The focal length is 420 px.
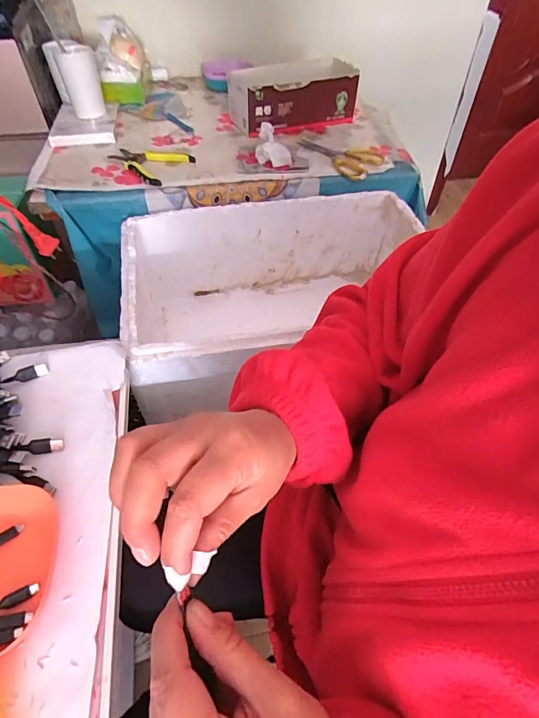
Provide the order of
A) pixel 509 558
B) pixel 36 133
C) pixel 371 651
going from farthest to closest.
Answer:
pixel 36 133 > pixel 371 651 > pixel 509 558

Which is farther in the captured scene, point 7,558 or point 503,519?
point 7,558

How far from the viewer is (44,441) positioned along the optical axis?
437mm

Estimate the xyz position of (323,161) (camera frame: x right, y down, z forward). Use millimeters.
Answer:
(105, -385, 815)

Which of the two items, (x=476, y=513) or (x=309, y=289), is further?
(x=309, y=289)

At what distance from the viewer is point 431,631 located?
20.7 cm

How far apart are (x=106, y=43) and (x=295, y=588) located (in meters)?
1.113

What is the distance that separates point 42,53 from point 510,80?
1546 millimetres

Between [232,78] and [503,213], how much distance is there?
32.09 inches

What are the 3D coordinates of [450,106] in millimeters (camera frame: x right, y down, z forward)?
(762, -1065, 1766)

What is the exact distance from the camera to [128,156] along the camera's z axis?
0.807 m

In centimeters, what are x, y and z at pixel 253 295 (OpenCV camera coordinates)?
(-3.5, -13.8, 90.3)

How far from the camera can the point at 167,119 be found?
0.921 meters

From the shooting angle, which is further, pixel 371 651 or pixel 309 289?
pixel 309 289

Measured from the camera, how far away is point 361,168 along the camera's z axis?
79.2 cm

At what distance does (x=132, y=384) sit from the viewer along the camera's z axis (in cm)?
57.3

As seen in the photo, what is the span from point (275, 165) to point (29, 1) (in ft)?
2.081

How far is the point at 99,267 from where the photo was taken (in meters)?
0.812

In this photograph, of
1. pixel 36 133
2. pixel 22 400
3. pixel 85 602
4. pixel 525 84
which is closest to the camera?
pixel 85 602

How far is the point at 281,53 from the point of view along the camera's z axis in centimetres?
142.0

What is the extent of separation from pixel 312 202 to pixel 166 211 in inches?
10.51

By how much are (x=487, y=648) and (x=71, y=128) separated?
1.061 metres

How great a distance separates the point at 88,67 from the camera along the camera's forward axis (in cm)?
83.9
